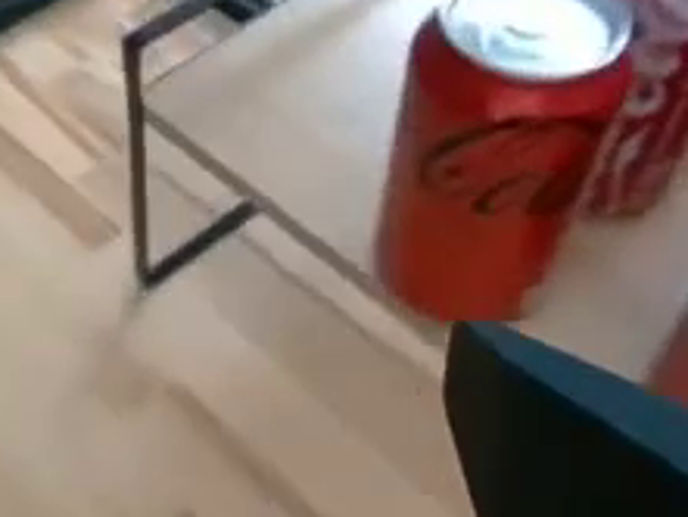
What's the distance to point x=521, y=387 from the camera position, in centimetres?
Close to 9.8 centimeters.
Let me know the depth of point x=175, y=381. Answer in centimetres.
I'd say 53.7 centimeters.
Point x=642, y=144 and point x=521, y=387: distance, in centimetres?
I get 31.7 centimeters.
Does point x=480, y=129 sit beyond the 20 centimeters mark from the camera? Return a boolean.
True
